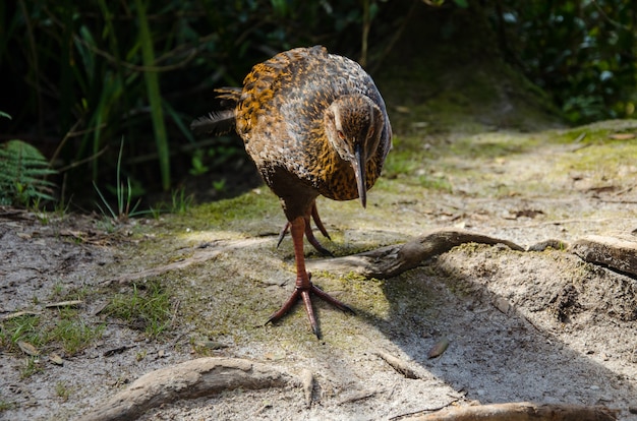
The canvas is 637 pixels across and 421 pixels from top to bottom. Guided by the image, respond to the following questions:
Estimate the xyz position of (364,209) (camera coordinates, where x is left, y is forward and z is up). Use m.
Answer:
(-0.33, 5.14, 0.00)

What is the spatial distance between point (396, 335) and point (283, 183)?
1.00 metres

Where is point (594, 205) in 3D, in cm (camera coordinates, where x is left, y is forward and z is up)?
(-194, 501, 3)

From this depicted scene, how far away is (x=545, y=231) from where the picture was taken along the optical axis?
453cm

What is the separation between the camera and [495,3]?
782 cm

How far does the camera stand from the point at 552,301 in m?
3.72

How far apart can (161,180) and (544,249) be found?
4989mm

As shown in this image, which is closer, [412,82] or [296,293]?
[296,293]

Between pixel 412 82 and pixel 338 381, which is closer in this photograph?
pixel 338 381

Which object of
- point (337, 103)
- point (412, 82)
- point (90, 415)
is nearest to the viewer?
point (90, 415)

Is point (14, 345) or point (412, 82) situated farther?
point (412, 82)

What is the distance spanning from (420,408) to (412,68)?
17.4ft

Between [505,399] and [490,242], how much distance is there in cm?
111

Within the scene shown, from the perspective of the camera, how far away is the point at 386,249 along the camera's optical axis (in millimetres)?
4125

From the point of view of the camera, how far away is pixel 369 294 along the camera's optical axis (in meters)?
3.86

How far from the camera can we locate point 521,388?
3.26 meters

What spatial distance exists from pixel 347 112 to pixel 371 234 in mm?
1262

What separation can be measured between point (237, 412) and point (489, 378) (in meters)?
1.19

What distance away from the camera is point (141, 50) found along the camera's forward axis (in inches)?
273

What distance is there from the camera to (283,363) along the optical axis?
130 inches

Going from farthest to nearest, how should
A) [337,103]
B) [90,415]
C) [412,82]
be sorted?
[412,82]
[337,103]
[90,415]

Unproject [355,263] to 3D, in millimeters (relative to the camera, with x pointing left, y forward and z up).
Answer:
(-212, 4082, -305)

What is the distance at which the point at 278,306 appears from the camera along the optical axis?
375cm
